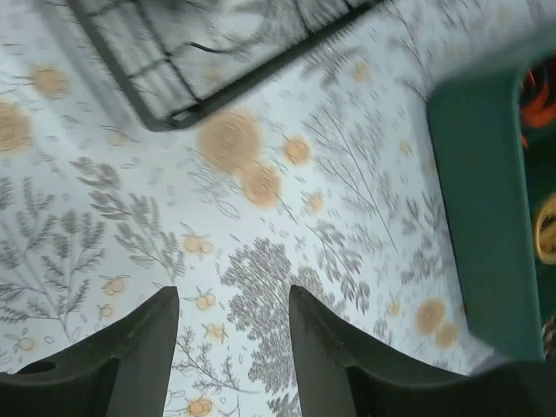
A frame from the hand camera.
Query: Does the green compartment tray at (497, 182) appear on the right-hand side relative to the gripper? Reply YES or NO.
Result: YES
